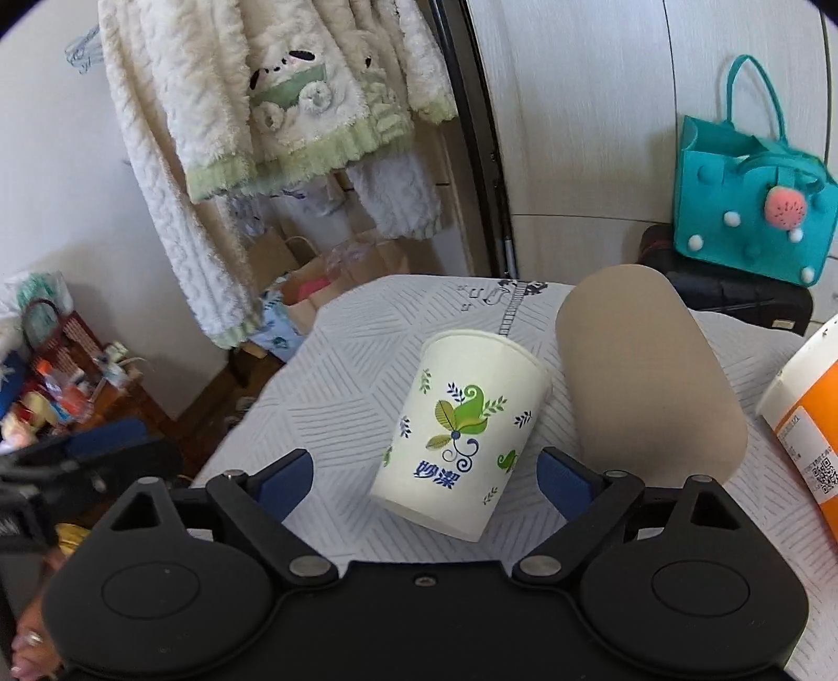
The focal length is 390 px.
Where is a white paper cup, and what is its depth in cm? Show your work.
Pixel: (478, 391)
Endpoints: (404, 405), (518, 456)
Span in the image = √((518 − 404)² + (456 − 405)²) = 125 px
Actual span ≈ 5.4 cm
Depth = focal length × actual span / span in the image = 390 × 5.4 / 125 = 16.8 cm
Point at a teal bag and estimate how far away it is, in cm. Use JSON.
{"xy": [726, 209], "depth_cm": 41.2}
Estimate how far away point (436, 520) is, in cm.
14.0
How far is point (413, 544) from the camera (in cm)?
17.8
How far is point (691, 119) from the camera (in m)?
0.43
